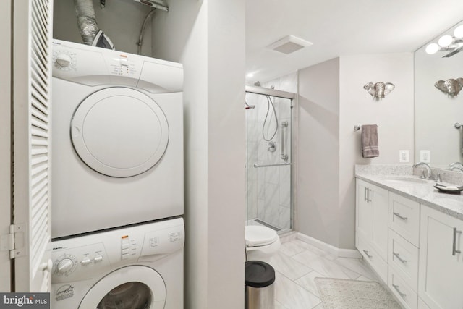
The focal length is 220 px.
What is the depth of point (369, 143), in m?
2.38
